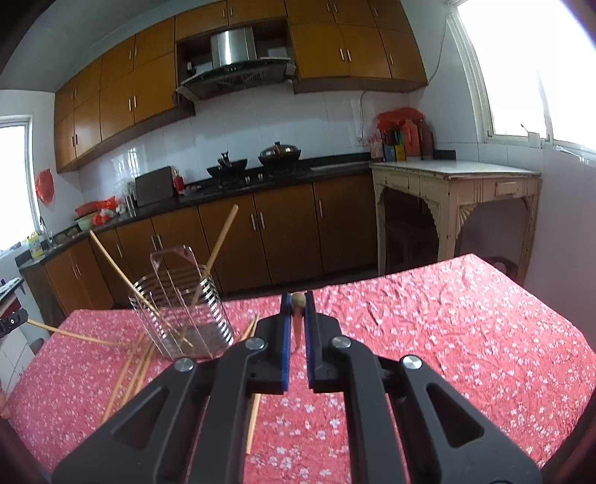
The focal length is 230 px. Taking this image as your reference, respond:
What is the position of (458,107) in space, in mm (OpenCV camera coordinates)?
(1181, -993, 1134)

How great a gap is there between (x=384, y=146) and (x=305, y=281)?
1.301 metres

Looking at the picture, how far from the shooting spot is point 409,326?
320 mm

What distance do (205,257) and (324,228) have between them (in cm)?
82.7

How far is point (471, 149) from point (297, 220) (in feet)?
4.505

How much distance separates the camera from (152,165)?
1725 millimetres

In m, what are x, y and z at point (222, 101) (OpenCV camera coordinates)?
(-0.634, -1.208, 1.617)

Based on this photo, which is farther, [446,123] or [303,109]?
[303,109]

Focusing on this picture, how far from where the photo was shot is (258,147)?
1.786 meters

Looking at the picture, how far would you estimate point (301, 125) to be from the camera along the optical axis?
5.762 ft

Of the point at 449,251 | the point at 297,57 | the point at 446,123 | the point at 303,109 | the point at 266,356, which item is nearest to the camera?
the point at 266,356

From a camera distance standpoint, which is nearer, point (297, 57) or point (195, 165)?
point (297, 57)

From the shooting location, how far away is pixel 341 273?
1646 mm

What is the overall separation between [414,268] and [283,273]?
86.5 cm

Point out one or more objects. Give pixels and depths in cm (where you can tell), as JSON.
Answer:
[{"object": "cream side table", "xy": [455, 194], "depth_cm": 64.5}, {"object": "wire utensil holder", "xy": [183, 309]}]

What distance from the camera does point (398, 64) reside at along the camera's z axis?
1282 mm

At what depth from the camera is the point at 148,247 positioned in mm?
1403

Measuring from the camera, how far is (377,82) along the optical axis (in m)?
1.422
